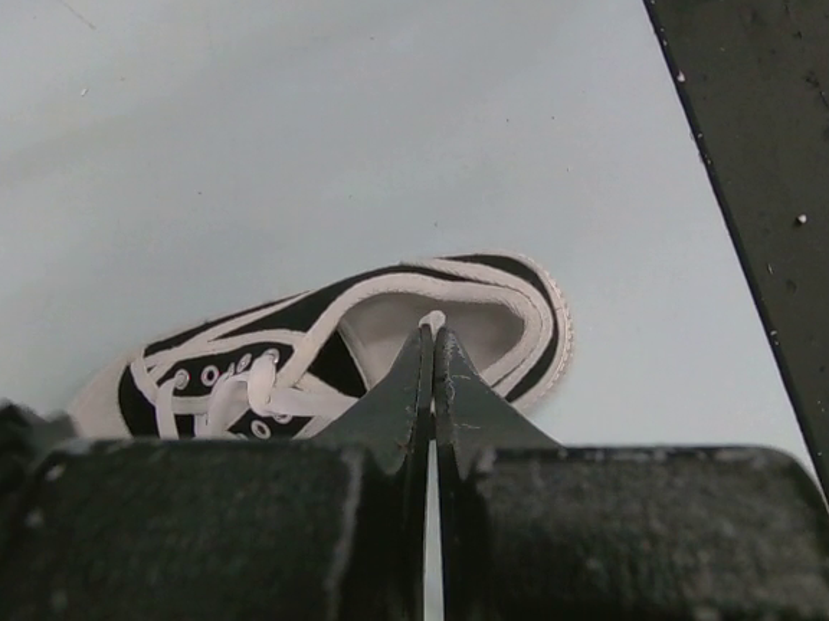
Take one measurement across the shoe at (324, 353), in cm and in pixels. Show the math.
Actual size ≈ 21.7 cm
Opposite edges: (87, 385), (568, 321)
Size in pixels = √((568 - 87)² + (385 - 321)²) = 485 px
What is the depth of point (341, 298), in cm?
20.9
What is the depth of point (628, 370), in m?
0.27
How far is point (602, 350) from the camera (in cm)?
26.8
